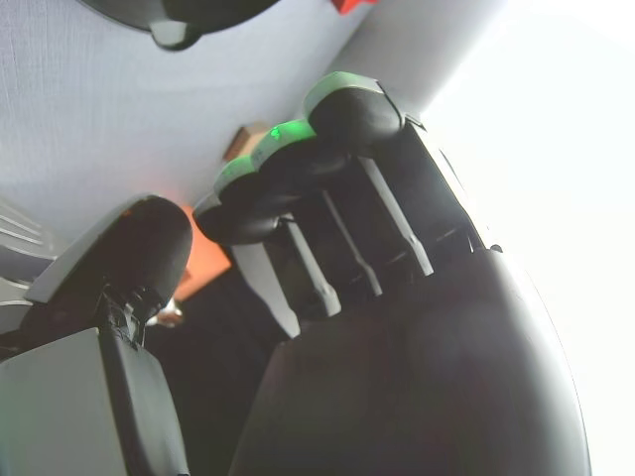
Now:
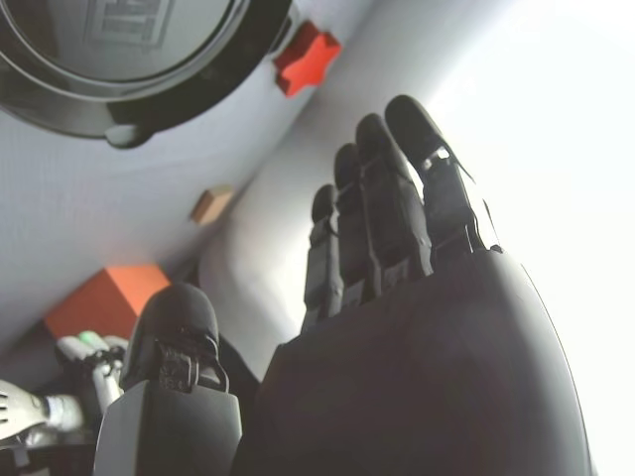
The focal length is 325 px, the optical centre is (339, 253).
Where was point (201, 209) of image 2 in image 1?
[235, 149]
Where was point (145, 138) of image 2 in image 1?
[192, 41]
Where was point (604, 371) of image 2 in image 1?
out of view
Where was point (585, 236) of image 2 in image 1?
out of view
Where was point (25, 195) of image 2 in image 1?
[60, 106]
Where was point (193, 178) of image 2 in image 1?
[231, 108]
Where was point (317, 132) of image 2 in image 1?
[365, 64]
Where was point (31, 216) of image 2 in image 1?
[65, 133]
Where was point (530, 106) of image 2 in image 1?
[618, 36]
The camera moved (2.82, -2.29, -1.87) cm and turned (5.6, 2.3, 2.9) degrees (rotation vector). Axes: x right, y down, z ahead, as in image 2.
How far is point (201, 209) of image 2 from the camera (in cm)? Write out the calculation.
Same point in image 1: (235, 149)
Lens distortion: small
Corrected for the turn = (235, 149) rotated by (-5.6, -2.3, -2.9) degrees = (219, 187)
Disparity in y = 187 − 209 = -22 px
Pixels from centre = 187 − 253 = -66 px
Depth = (focal length × move down − pixels from centre × move ahead) ÷ disparity = (325 × (-2.29) − (-66) × (-1.87)) ÷ (-22) = (-744.25 − 123.42) ÷ (-22) = -867.67 ÷ (-22) = 39.4 cm
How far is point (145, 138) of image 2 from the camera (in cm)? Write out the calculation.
Same point in image 1: (192, 41)
Lens distortion: small
Corrected for the turn = (192, 41) rotated by (-5.6, -2.3, -2.9) degrees = (175, 88)
Disparity in y = 88 − 138 = -50 px
Pixels from centre = 88 − 253 = -165 px
Depth = (focal length × move down − pixels from centre × move ahead) ÷ disparity = (325 × (-2.29) − (-165) × (-1.87)) ÷ (-50) = (-744.25 − 308.55) ÷ (-50) = -1052.8 ÷ (-50) = 21.1 cm
